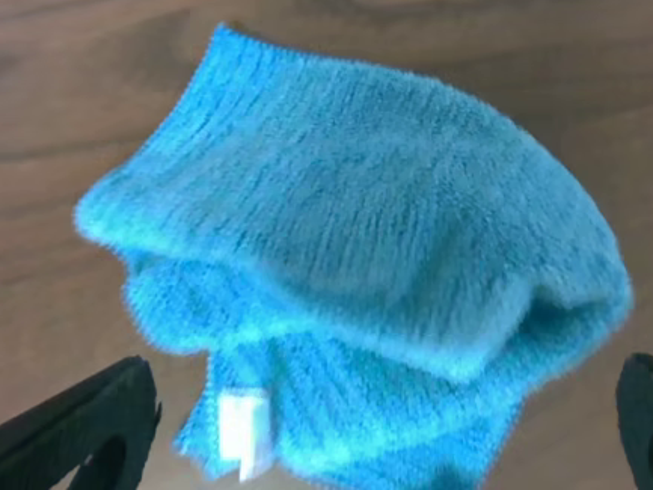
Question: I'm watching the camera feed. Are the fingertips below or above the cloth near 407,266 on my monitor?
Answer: Below.

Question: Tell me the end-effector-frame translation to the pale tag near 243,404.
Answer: Left 0.045 meters, then down 0.053 meters, then forward 0.049 meters.

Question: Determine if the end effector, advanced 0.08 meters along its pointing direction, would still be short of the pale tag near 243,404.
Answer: No.

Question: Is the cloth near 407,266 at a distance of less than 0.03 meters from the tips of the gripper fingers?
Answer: No.

